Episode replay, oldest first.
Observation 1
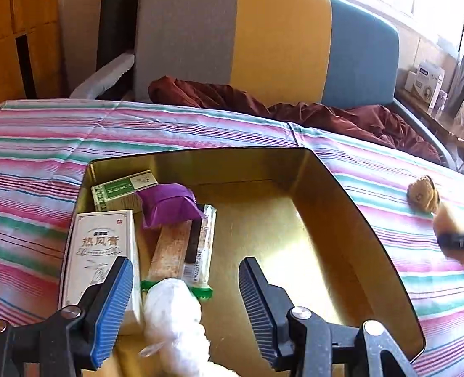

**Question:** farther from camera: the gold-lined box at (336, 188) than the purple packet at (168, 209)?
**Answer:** yes

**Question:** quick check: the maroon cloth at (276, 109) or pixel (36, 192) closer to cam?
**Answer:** pixel (36, 192)

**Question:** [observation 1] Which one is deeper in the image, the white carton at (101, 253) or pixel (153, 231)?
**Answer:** pixel (153, 231)

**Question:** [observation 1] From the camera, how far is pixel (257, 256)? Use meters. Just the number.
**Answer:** 0.251

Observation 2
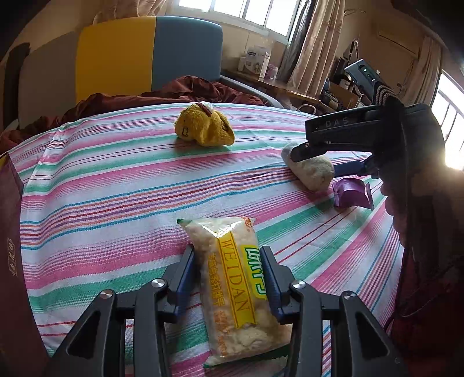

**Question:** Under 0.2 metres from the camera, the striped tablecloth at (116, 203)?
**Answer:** yes

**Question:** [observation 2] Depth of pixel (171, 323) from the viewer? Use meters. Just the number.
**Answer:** 0.083

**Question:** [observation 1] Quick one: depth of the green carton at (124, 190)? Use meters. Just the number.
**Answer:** 0.247

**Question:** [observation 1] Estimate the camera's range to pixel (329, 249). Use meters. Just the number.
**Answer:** 0.270

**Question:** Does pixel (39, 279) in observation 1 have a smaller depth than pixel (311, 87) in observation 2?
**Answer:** yes

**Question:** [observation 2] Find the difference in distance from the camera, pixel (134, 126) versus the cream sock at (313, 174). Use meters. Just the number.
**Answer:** 0.035

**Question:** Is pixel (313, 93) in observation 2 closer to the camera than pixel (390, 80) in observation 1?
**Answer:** no

